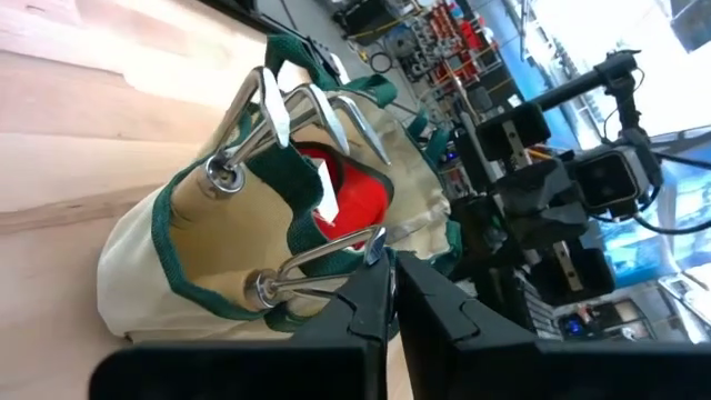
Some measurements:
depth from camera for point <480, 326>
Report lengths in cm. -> approx. 6.3 centimetres
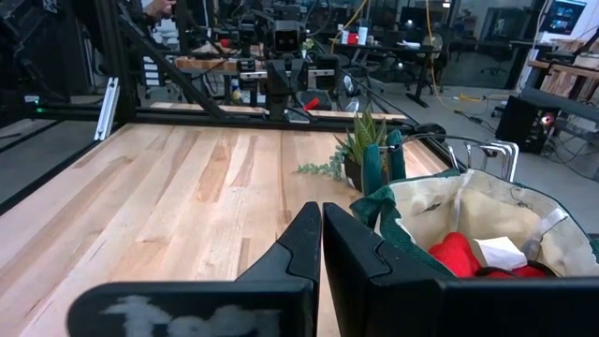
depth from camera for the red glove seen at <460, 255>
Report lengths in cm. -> approx. 22.1 centimetres
